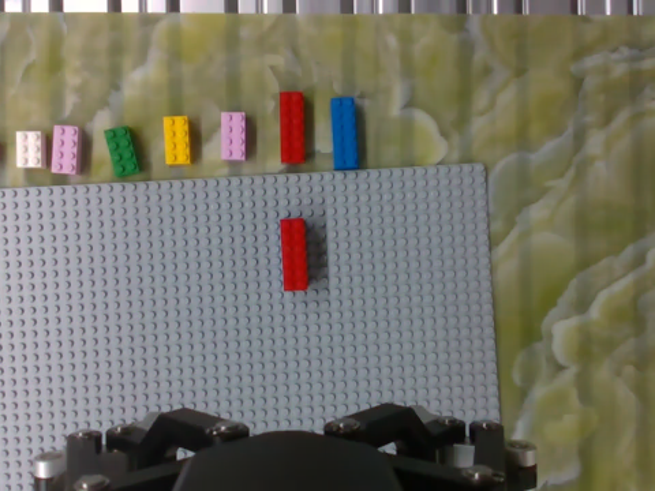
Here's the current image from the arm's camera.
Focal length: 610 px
Prompt: depth from camera for pixel column 569, row 154
No need to be exact.
Response: around 439 millimeters

Prompt: Work out how far pixel column 261, row 130 is from the camera's viewpoint. No need to be exact.
Response: around 422 millimeters

Prompt: From where this photo was taken, how far away is pixel column 98, row 244? No need to be exact.
Response: around 411 millimeters

Prompt: How far is it from pixel column 98, row 244 over to pixel column 336, row 221? No need to be exact.
Response: around 162 millimeters

